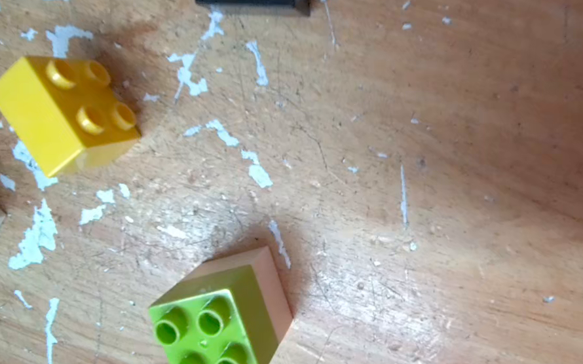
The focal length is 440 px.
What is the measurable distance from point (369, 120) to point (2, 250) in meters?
0.175

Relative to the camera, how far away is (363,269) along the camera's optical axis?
166 mm

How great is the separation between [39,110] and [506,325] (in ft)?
0.576

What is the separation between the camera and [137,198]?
0.189m

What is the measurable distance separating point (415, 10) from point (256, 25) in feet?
0.179

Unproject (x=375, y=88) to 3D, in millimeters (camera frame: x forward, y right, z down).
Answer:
(154, 30, -30)

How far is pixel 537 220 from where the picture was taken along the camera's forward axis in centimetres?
14.5

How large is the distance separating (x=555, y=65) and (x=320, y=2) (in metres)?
0.079

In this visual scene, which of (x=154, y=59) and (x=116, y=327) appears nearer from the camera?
(x=154, y=59)

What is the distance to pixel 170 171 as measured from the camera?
0.182 m

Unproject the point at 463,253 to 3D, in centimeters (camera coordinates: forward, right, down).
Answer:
(15.4, 6.4, 2.5)

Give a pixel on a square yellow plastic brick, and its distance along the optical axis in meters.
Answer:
[65, 111], 0.155 meters

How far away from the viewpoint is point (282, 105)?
0.539 ft

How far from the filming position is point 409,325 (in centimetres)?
16.5

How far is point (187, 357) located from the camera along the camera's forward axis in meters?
0.150

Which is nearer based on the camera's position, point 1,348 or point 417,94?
point 417,94

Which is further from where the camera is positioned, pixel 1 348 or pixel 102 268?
pixel 1 348

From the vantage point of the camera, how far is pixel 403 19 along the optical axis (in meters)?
0.147
